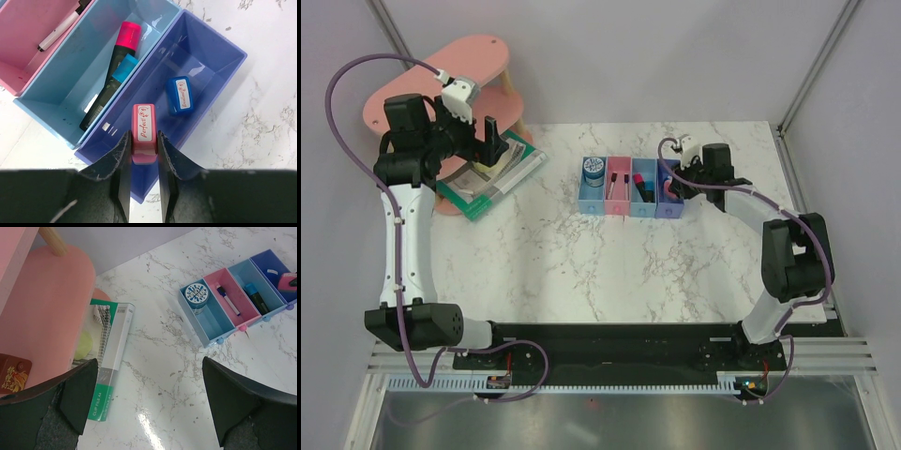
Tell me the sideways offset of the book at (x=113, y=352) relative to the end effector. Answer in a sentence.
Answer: It's 9 centimeters to the left.
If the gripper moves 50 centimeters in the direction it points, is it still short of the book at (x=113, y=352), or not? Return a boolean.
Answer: False
